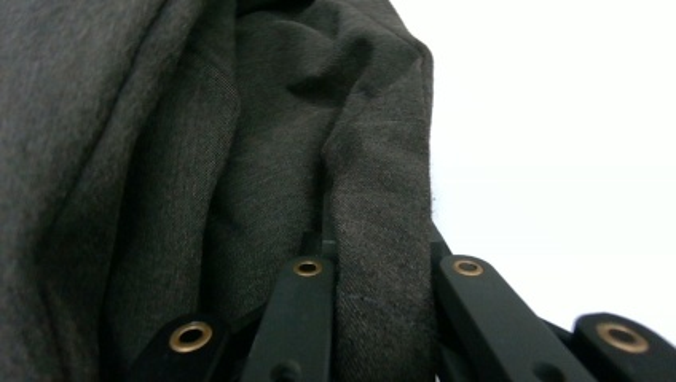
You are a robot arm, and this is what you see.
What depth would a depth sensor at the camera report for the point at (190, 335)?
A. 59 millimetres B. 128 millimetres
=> A
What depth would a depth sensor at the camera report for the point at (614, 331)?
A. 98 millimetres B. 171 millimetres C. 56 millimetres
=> C
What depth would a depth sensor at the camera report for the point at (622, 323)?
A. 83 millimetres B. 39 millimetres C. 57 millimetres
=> C
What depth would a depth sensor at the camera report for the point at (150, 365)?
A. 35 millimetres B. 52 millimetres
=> B
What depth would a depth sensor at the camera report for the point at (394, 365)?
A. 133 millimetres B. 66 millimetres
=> B
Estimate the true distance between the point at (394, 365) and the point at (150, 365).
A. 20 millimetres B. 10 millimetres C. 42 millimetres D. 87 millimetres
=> C
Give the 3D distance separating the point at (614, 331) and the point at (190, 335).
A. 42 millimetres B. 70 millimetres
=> B
